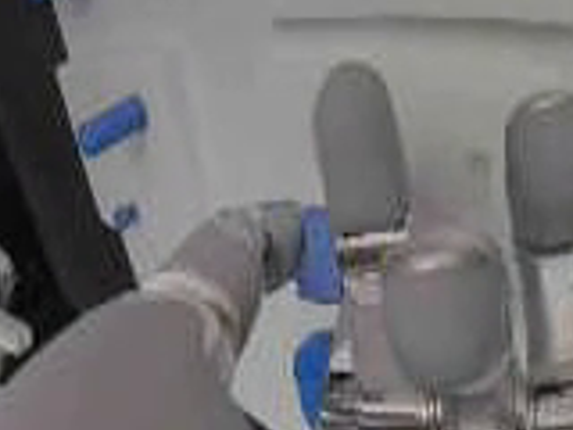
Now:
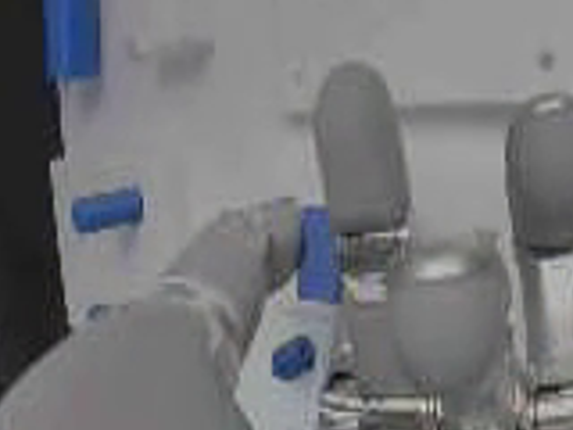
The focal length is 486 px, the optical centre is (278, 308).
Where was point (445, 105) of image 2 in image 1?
[433, 11]
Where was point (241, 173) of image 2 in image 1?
[235, 76]
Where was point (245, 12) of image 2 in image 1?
out of view
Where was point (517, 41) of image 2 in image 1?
out of view
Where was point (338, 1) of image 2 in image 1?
out of view
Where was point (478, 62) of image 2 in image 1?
out of view
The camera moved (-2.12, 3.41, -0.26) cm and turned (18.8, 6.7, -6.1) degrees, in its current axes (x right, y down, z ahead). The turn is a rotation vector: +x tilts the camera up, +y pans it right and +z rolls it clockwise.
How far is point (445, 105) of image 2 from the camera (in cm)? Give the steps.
Match in image 1: (433, 11)
Lens distortion: too large to triangulate
Depth ≈ 14.9 cm
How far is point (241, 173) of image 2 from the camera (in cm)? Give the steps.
Match in image 1: (235, 76)
Lens distortion: too large to triangulate
Depth ≈ 21.5 cm
